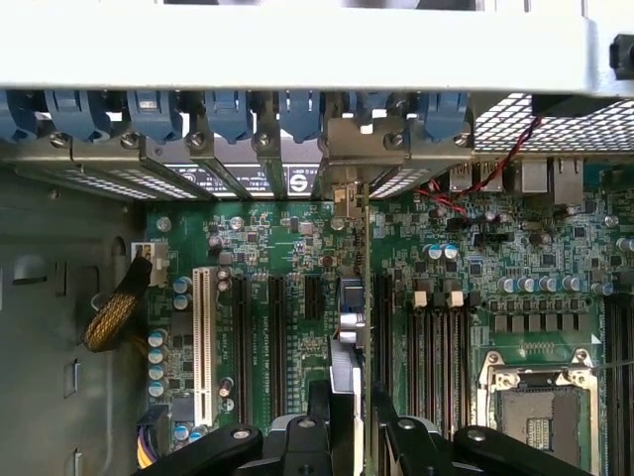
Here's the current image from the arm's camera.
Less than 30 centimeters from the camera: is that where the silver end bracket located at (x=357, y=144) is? yes
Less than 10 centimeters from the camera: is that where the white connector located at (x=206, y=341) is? no
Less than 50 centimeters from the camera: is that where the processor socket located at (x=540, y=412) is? yes
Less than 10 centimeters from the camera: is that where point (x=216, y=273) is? no
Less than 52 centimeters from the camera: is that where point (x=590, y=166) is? yes
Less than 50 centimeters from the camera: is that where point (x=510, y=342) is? yes
